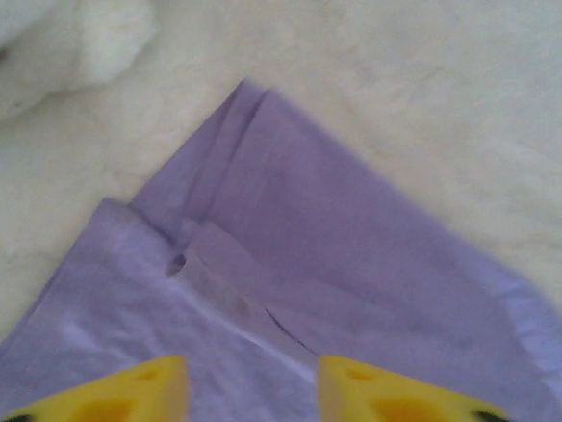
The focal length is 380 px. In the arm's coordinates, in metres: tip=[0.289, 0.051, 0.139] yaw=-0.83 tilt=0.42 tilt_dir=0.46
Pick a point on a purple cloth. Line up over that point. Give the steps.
Purple cloth: at (266, 254)
Where the gripper would land: (223, 284)
Offset right in the picture ≈ 0.024 m
Offset up in the picture ≈ 0.016 m
Picture right, in the arm's axes = (cos(yaw), sin(yaw)) = (cos(-0.83), sin(-0.83)) = (0.675, -0.738)
Picture up, in the arm's axes = (-sin(yaw), cos(yaw)) = (0.738, 0.675)
Move = offset right × picture right + offset up × picture up = 0.024 × (0.675, -0.738) + 0.016 × (0.738, 0.675) = (0.028, -0.007) m
Goal = tip + move = (0.289, 0.051) + (0.028, -0.007) = (0.317, 0.044) m
Distance to move = √(0.028² + (-0.007)²) = 0.029 m
Lined up before moving (within 0.02 m)? 0.029 ≥ 0.02, so no
